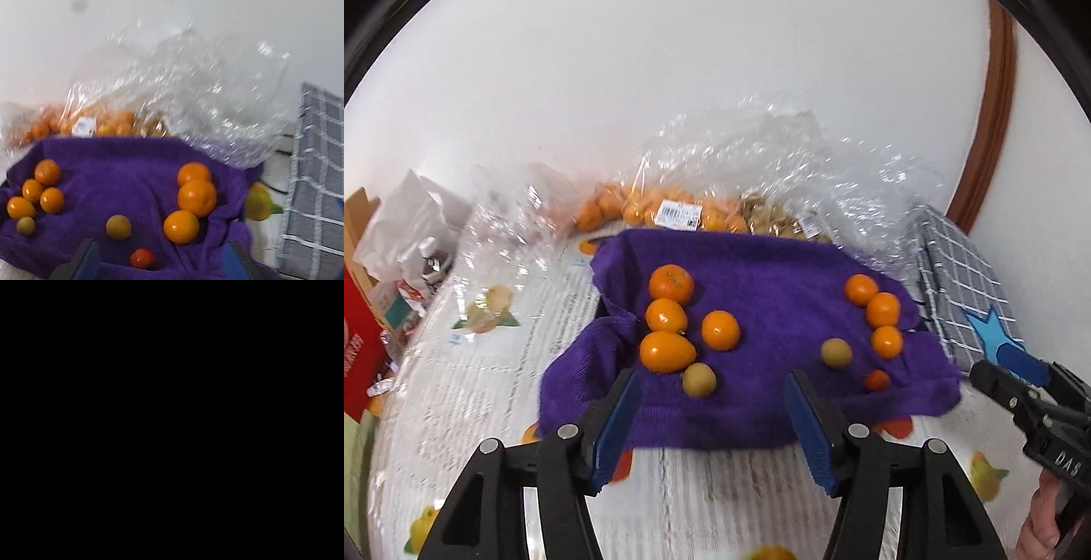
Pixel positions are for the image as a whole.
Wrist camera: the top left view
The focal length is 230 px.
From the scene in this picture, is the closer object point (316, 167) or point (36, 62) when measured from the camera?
point (316, 167)

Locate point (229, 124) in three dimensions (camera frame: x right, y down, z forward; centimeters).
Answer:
(8.2, -2.4, 32.3)

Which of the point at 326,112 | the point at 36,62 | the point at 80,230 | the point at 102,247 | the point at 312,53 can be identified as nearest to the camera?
the point at 102,247

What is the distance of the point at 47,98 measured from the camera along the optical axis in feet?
1.719

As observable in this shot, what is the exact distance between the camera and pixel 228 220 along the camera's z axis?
0.226 meters

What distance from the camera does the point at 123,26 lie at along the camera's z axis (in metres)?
0.428

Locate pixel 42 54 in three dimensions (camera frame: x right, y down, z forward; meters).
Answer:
(-0.301, -0.220, 0.467)

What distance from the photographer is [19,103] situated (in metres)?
0.539

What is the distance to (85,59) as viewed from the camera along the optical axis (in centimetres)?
41.7

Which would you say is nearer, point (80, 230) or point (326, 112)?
point (80, 230)

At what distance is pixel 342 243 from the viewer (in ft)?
0.570

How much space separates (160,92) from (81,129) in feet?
0.538

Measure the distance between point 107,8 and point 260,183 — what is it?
16.91 inches

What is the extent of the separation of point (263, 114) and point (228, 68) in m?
0.080

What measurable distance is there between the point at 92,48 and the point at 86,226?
1.240 feet

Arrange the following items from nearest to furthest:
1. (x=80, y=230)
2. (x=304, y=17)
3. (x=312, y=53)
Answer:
(x=80, y=230) < (x=304, y=17) < (x=312, y=53)

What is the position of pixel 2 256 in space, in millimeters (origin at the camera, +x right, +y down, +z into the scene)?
(-203, 128, 194)

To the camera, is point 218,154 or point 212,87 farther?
point 212,87

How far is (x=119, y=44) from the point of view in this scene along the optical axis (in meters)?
0.343

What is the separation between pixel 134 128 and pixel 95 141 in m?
0.077

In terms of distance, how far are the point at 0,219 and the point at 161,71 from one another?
1.151 ft

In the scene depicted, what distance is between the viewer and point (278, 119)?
0.939 ft

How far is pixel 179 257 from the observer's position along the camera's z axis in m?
0.196
